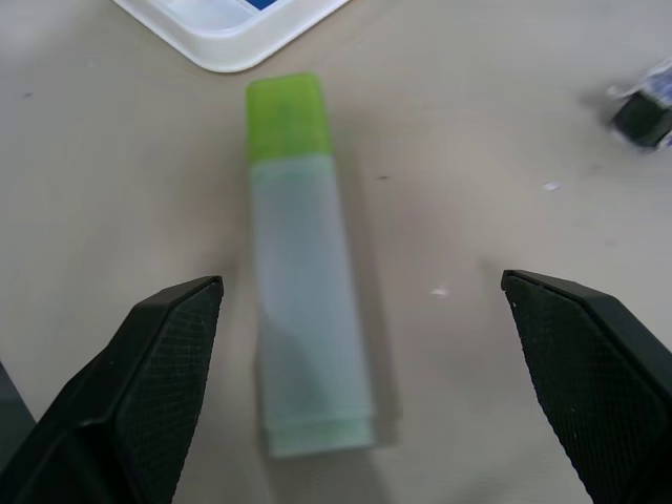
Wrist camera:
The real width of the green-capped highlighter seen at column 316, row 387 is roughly 1.0 inches.
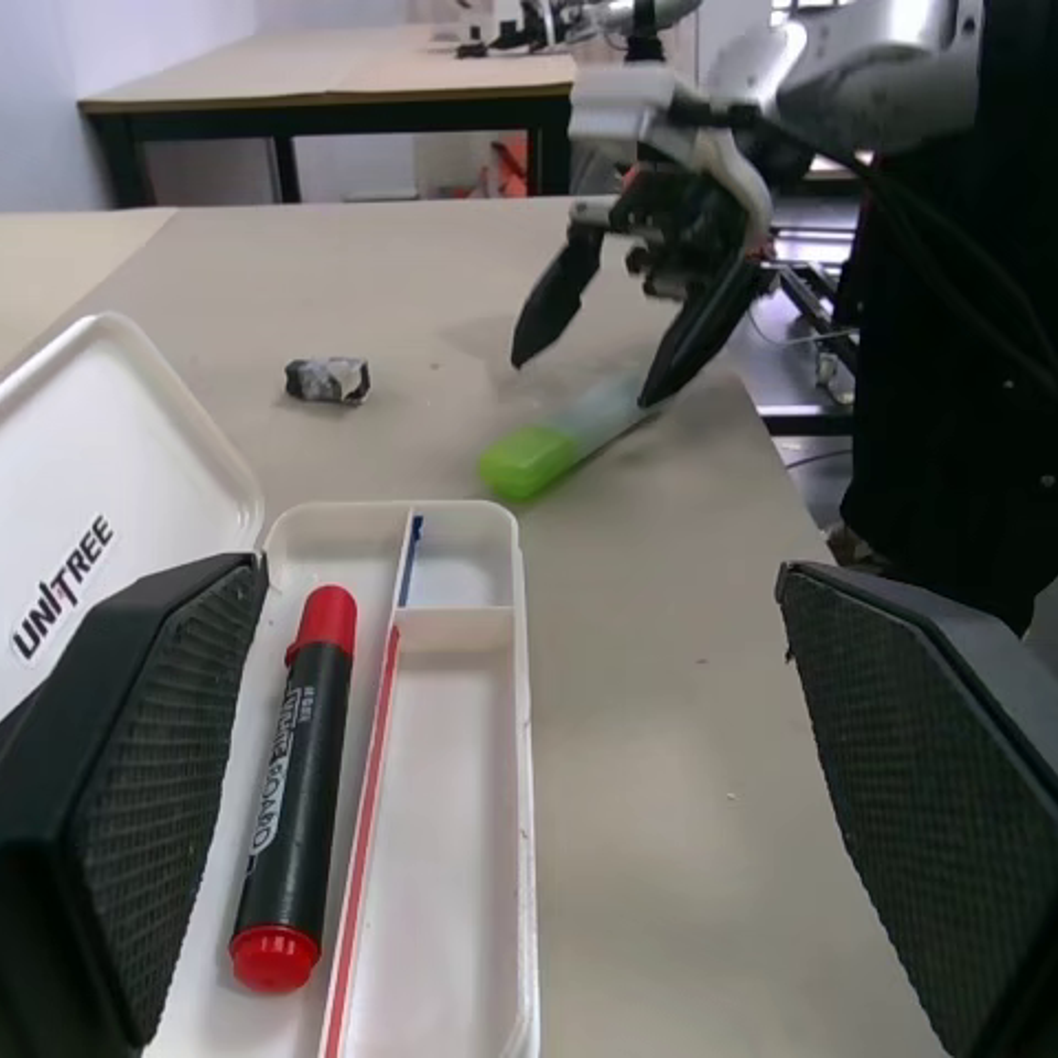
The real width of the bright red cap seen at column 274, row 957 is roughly 0.7 inches.
